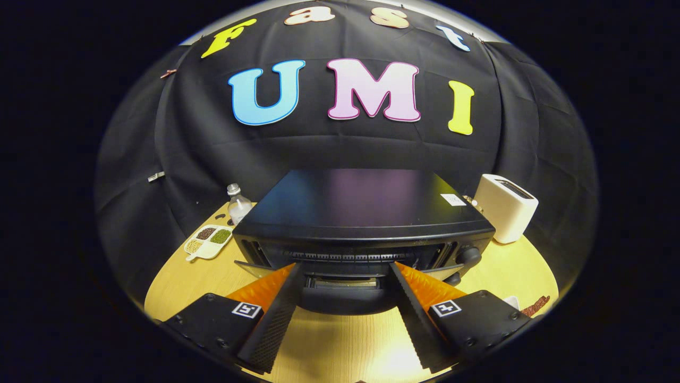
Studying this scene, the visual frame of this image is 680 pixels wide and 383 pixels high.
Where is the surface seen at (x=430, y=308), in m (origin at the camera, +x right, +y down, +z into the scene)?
(0.045, 0.066, 0.065)

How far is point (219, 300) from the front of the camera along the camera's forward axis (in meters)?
0.060

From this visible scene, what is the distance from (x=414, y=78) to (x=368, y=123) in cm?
31.7

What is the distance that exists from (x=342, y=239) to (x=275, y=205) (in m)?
0.118

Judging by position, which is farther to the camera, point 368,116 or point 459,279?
point 368,116

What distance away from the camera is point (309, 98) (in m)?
0.546

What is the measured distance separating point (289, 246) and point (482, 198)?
57.8 centimetres

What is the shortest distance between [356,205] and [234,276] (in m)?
0.332

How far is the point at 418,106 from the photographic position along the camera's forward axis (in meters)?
0.566

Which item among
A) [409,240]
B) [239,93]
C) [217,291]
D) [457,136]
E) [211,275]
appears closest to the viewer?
[409,240]

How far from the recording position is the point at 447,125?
60.2cm

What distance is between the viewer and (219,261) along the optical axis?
0.328m

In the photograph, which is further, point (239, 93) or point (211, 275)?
point (239, 93)

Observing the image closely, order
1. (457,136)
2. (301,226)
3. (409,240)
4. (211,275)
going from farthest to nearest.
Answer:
(457,136) → (211,275) → (301,226) → (409,240)

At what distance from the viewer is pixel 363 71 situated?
494 millimetres

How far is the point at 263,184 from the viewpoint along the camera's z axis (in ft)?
2.227

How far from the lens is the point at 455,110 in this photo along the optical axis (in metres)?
0.568

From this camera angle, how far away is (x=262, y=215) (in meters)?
0.204

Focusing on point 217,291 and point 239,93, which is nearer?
point 217,291

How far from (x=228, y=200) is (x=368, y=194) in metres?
0.719

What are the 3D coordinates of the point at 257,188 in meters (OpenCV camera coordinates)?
(-0.375, -0.049, 0.683)

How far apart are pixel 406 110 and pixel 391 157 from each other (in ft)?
0.763

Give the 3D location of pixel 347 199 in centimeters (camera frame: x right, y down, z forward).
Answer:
(0.3, 0.1, 24.0)
